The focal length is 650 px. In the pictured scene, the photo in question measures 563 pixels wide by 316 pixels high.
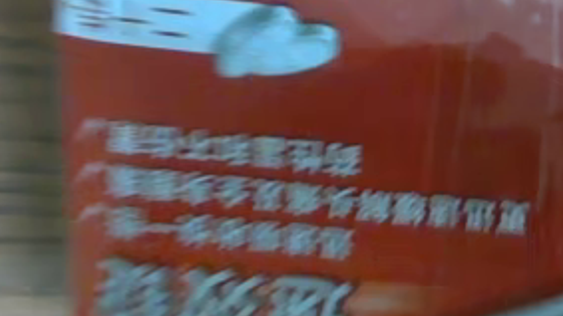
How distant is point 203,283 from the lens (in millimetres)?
78

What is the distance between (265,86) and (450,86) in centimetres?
2.0

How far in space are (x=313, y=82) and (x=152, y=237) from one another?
0.026m

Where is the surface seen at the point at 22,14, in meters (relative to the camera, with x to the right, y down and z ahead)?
(-0.042, -0.024, 0.113)

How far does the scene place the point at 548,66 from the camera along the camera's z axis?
0.066 meters

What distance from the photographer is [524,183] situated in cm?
6.9

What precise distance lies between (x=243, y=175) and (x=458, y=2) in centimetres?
3.0

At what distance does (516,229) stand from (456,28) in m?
0.024

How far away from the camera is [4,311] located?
0.421ft

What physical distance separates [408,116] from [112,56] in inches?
1.28

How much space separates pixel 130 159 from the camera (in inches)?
2.95

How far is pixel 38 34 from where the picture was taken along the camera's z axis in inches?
4.47

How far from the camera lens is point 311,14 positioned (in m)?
0.068

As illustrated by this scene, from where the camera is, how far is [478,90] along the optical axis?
67 mm

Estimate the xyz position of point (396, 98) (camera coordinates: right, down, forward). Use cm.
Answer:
(1.3, -0.6, 6.9)

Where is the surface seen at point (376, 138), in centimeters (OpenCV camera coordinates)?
(1.1, -0.2, 7.0)

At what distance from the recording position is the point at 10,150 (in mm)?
120
